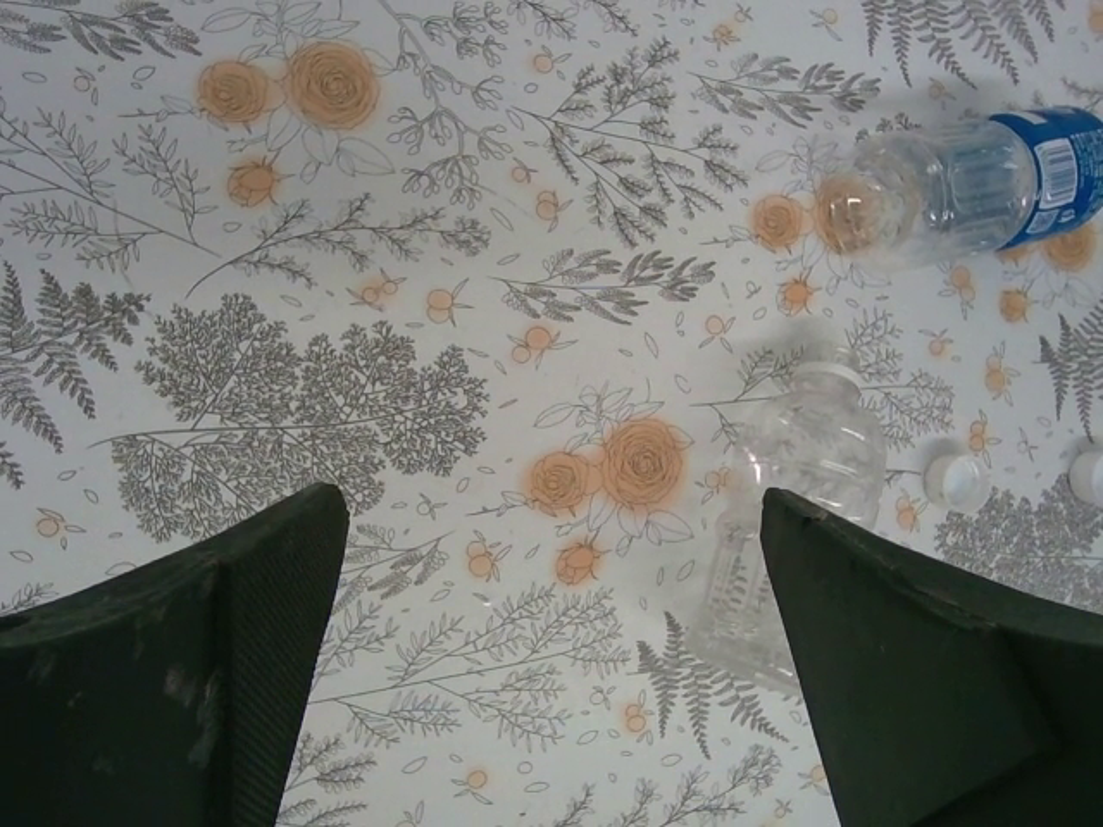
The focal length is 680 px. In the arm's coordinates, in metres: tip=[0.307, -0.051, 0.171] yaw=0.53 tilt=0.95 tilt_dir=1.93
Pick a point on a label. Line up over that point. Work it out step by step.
Label: at (1062, 136)
Where the gripper would land: (470, 476)
Error right in the picture ≈ 0.266 m
Error up in the picture ≈ 0.157 m
Picture right, in the arm's axes = (cos(yaw), sin(yaw)) = (cos(0.53), sin(0.53)) = (0.863, 0.506)
Picture up, in the arm's axes = (-sin(yaw), cos(yaw)) = (-0.506, 0.863)
Move = error right × picture right + error up × picture up = 0.266 × (0.863, 0.506) + 0.157 × (-0.506, 0.863) = (0.150, 0.270) m
Goal = tip + move = (0.307, -0.051) + (0.150, 0.270) = (0.457, 0.219) m
Distance to move = √(0.150² + 0.270²) = 0.309 m
Lined up already (within 0.02 m)? 0.309 ≥ 0.02, so no
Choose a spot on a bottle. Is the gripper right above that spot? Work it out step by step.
Bottle: at (917, 198)
Where the gripper would land: (470, 476)
Error right in the picture ≈ 0.225 m
Error up in the picture ≈ 0.141 m
Picture right, in the arm's axes = (cos(yaw), sin(yaw)) = (cos(0.53), sin(0.53)) = (0.863, 0.506)
Picture up, in the arm's axes = (-sin(yaw), cos(yaw)) = (-0.506, 0.863)
Move = error right × picture right + error up × picture up = 0.225 × (0.863, 0.506) + 0.141 × (-0.506, 0.863) = (0.123, 0.236) m
Goal = tip + move = (0.307, -0.051) + (0.123, 0.236) = (0.430, 0.185) m
Distance to move = √(0.123² + 0.236²) = 0.266 m
Lined up (within 0.02 m)? 0.266 ≥ 0.02, so no
